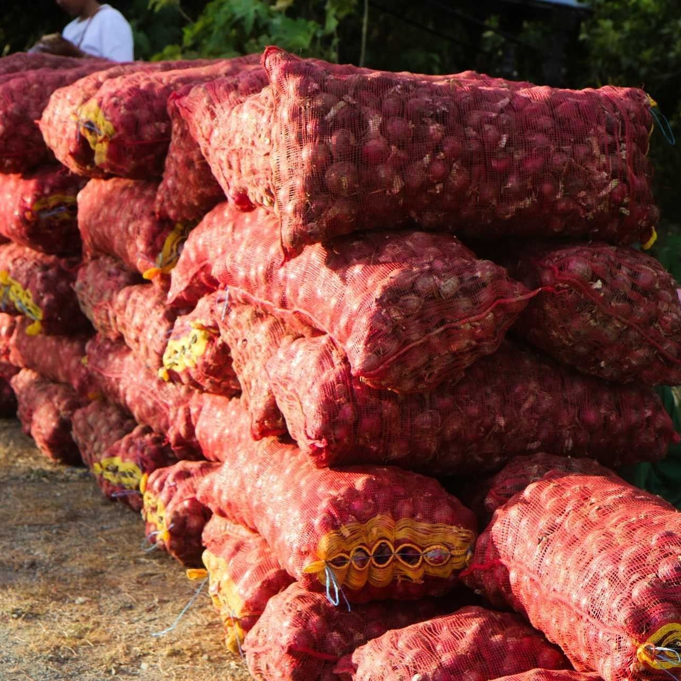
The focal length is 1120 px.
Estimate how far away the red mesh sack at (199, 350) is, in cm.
369.9
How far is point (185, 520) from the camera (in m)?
3.877
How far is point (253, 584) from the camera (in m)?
3.211
